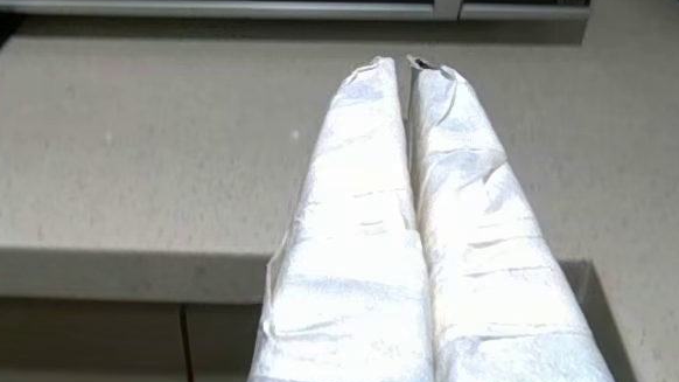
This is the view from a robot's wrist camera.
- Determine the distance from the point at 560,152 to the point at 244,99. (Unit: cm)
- ~21.1 centimetres
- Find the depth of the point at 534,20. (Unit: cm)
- ~61.0 centimetres
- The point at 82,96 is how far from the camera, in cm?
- ~51.0 centimetres
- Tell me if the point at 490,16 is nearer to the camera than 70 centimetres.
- yep
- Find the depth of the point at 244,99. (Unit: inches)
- ~20.2 inches
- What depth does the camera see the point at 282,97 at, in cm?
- ~51.6 centimetres
